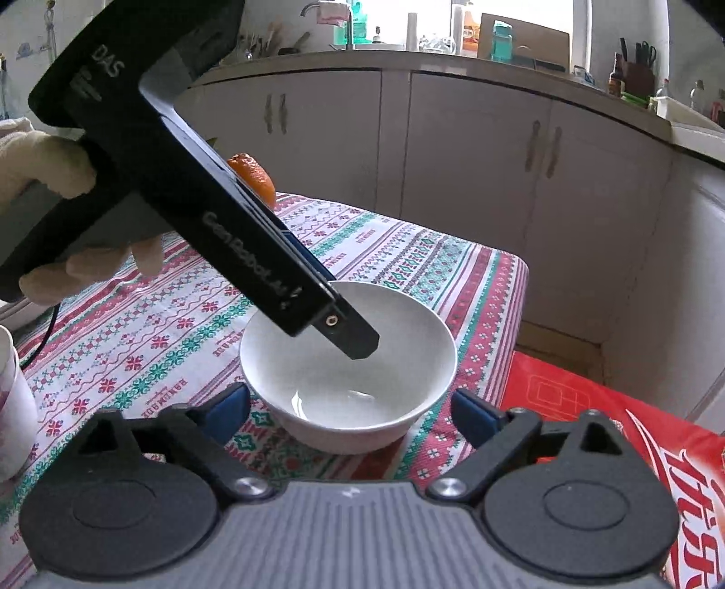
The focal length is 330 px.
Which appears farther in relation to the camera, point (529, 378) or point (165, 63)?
point (529, 378)

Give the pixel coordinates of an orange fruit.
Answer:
[254,177]

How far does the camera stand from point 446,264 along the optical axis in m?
0.347

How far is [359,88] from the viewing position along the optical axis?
0.815 metres

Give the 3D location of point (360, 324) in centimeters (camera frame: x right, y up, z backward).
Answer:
(0.4, -0.6, -14.2)

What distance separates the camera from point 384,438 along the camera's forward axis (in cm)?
13.1

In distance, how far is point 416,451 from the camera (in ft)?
0.570

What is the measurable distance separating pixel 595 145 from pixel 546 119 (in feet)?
0.473

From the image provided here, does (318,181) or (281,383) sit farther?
(318,181)

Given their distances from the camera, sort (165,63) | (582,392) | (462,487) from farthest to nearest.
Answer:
(582,392) → (165,63) → (462,487)

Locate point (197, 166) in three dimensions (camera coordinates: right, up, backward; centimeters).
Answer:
(-4.0, 3.8, -7.6)

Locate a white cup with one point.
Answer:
(14, 408)

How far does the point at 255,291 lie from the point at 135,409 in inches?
6.36

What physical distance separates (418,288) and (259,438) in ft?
0.644

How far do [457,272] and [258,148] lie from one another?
101.5 cm

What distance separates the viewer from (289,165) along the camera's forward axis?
3.502ft

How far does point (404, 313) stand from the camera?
0.183m

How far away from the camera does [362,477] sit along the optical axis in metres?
0.161

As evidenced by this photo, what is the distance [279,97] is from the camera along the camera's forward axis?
928mm
